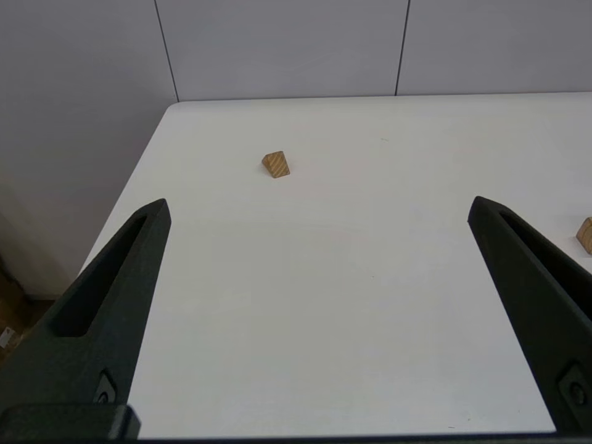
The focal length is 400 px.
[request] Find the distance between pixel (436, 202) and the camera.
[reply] Roughly 49.9 cm from the viewpoint.
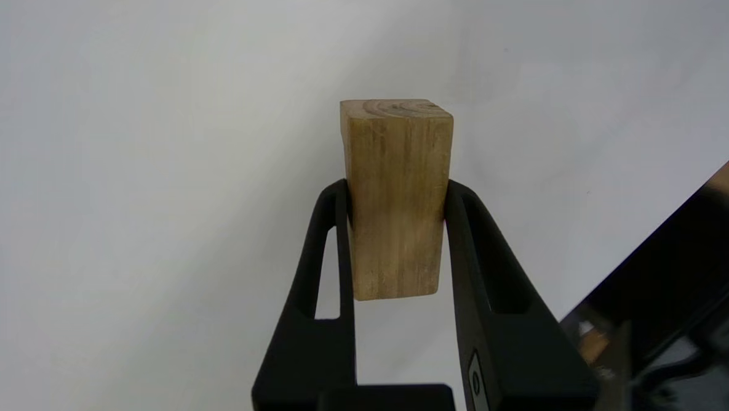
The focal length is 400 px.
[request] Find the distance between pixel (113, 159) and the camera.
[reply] Roughly 22.6 cm from the viewpoint.
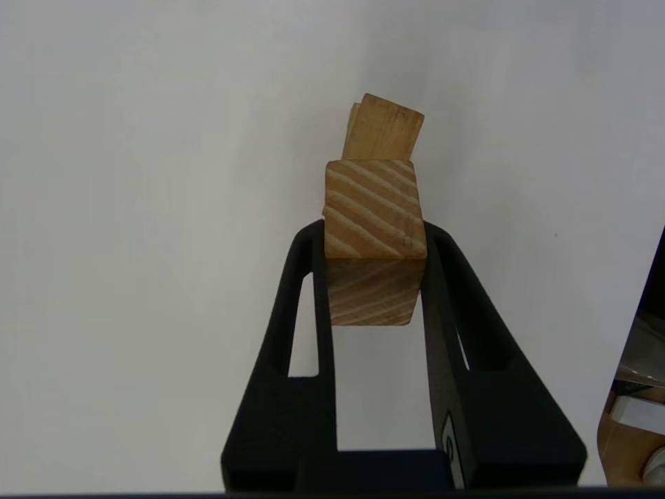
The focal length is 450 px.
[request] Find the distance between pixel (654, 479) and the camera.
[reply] Roughly 96.9 cm from the viewpoint.
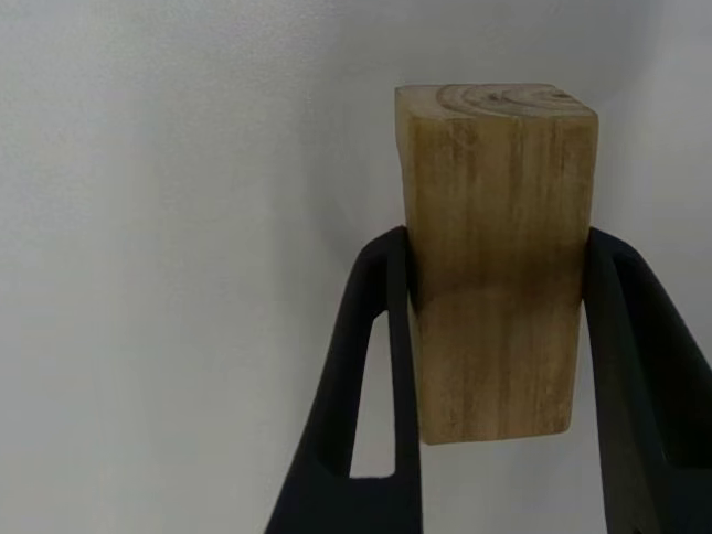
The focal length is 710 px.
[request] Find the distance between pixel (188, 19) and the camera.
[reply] Roughly 13.5 cm from the viewpoint.
